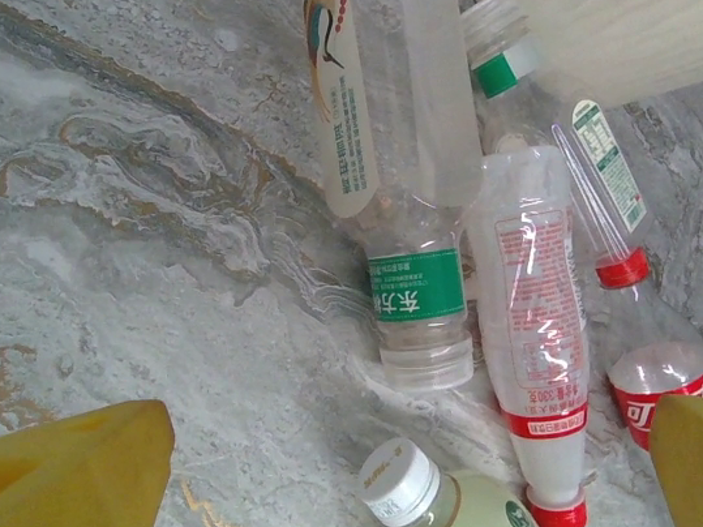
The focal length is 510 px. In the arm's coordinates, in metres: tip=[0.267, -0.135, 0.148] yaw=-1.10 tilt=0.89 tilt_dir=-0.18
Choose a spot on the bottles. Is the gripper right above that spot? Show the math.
Bottles: at (534, 298)
Spot straight below the gripper: (201, 385)
Gap right in the image ≈ 0.135 m
Gap up in the image ≈ 0.039 m
Image right, in the arm's axes = (cos(yaw), sin(yaw)) = (cos(-1.10), sin(-1.10)) = (0.454, -0.891)
Image up, in the arm's axes = (-sin(yaw), cos(yaw)) = (0.891, 0.454)
Move = gap right × image right + gap up × image up = 0.135 × (0.454, -0.891) + 0.039 × (0.891, 0.454) = (0.096, -0.103) m
Goal = tip + move = (0.267, -0.135) + (0.096, -0.103) = (0.363, -0.238) m
Distance to move = √(0.096² + (-0.103)²) = 0.141 m
Lined up (within 0.02 m)? 0.141 ≥ 0.02, so no
